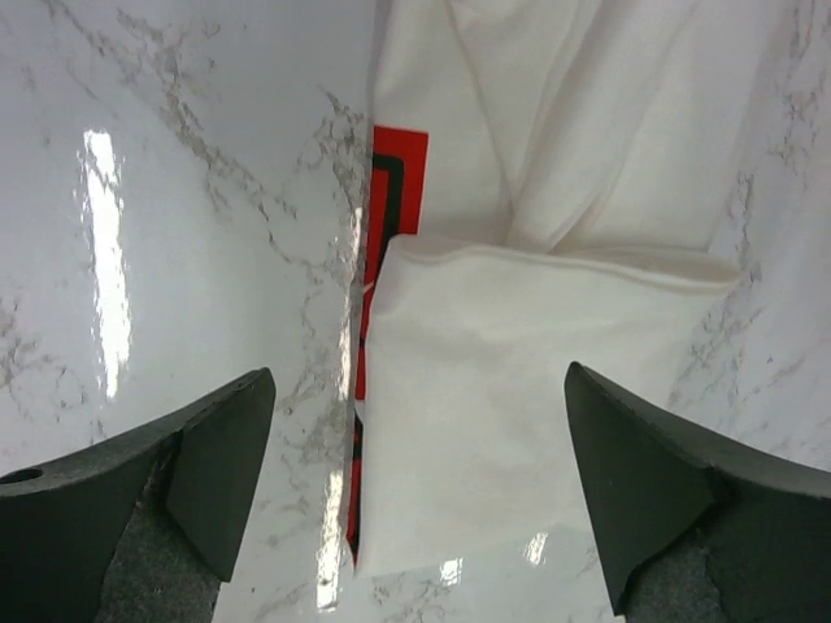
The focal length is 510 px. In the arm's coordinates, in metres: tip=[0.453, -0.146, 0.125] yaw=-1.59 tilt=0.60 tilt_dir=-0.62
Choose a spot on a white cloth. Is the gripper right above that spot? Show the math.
White cloth: at (587, 122)
Spot straight below the gripper: (337, 271)
Error right in the picture: about 0.118 m
Error up in the picture: about 0.066 m
Picture right, in the arm's axes = (cos(yaw), sin(yaw)) = (cos(-1.59), sin(-1.59)) = (-0.019, -1.000)
Picture up, in the arm's axes = (-sin(yaw), cos(yaw)) = (1.000, -0.019)
Move = error right * picture right + error up * picture up = 0.118 * (-0.019, -1.000) + 0.066 * (1.000, -0.019) = (0.064, -0.119) m
New position = tip + move = (0.453, -0.146) + (0.064, -0.119) = (0.517, -0.265) m
Distance to move = sqrt(0.064^2 + (-0.119)^2) = 0.135 m
Lined up (within 0.02 m)? 0.135 >= 0.02, so no
